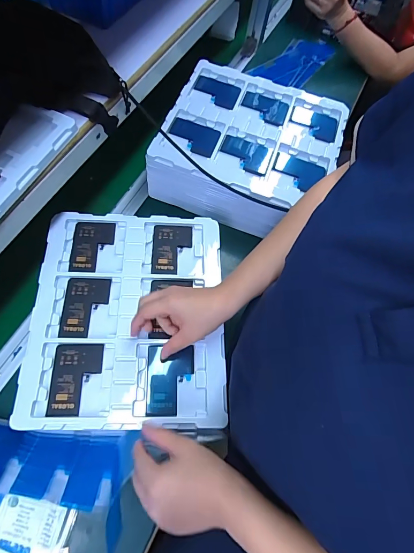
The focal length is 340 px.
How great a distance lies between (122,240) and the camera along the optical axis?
1.787 feet

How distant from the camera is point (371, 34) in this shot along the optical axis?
802mm

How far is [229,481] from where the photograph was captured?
0.363 metres

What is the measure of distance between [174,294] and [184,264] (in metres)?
0.117

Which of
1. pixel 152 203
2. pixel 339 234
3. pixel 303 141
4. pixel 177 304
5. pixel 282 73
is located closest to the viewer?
pixel 339 234

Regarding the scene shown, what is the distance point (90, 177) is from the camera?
66.2 cm

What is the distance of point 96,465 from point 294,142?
60.5 cm

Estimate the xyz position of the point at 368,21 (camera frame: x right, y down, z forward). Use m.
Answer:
(0.420, -0.667, 0.833)

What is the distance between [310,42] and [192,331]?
91.7cm

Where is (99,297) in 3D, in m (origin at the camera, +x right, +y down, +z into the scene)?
(-0.165, 0.030, 0.510)

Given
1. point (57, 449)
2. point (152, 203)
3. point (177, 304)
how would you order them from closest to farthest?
point (177, 304) < point (57, 449) < point (152, 203)

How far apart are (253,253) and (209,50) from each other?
0.724 meters

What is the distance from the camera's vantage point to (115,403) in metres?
0.462

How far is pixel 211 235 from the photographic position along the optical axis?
56.9 cm

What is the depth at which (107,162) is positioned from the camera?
63.8 centimetres

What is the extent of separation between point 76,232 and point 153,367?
0.252 m

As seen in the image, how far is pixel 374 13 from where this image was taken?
2.784ft

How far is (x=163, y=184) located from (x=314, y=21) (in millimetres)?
723

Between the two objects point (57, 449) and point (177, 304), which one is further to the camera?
point (57, 449)

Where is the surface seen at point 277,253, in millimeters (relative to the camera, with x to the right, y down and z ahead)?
(85, -30, 412)

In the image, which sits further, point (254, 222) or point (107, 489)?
point (254, 222)

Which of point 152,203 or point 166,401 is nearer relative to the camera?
point 166,401

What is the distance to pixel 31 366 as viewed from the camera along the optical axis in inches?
18.31
